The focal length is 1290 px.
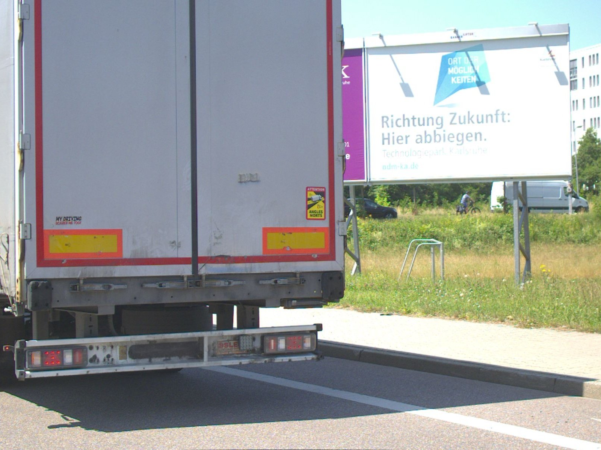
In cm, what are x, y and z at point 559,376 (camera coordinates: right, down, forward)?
(219, 128, 1094)

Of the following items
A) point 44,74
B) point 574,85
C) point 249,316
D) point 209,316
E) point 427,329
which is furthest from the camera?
point 574,85

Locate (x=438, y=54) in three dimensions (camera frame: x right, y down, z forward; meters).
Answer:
(3.76, -4.63, 35.14)

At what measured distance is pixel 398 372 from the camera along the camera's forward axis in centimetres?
1221

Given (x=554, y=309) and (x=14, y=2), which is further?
(x=554, y=309)

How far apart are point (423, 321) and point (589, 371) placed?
5069 mm

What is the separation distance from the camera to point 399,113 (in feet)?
117

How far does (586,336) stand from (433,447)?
5.98 m

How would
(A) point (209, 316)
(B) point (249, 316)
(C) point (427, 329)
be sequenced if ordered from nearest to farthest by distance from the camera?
(B) point (249, 316)
(A) point (209, 316)
(C) point (427, 329)

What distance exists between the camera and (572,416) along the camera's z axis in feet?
30.9

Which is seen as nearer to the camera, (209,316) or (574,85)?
(209,316)

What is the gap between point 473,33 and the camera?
34688 mm

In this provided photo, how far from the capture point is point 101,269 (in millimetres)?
8411

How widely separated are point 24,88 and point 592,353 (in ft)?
20.6

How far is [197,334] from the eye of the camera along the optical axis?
34.0ft

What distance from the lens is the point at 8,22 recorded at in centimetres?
906

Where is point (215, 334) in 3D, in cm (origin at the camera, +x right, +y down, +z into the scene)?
(-69, 88, 1038)

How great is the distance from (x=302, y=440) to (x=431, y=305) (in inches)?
340

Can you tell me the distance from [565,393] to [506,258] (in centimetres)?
5136

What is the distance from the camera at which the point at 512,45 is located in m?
34.4

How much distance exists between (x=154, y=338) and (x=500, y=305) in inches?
285

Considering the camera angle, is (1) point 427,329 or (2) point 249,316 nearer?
(2) point 249,316

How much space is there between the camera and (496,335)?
1428 centimetres
